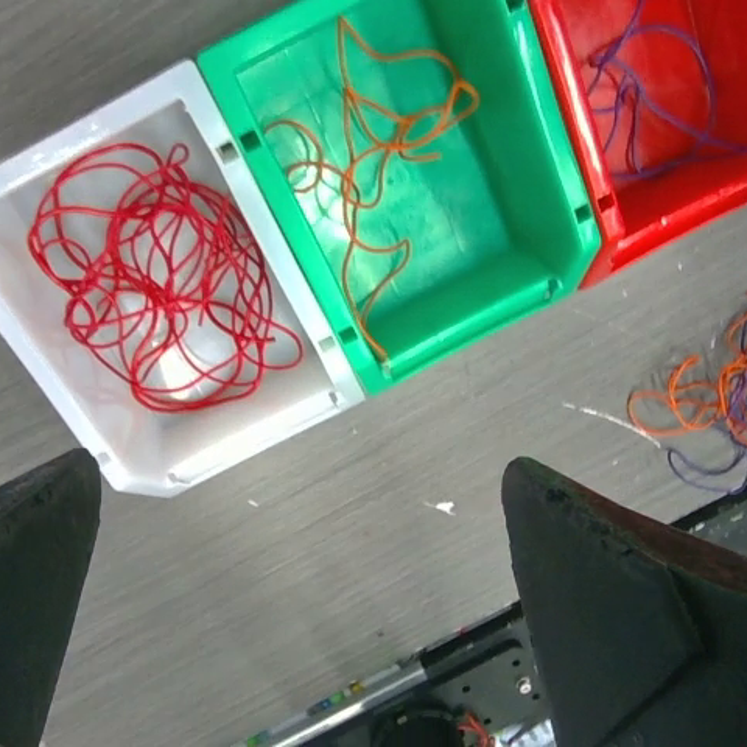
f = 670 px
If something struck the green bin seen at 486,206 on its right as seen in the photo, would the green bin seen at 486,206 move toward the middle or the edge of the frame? the middle
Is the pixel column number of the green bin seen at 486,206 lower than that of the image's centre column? no
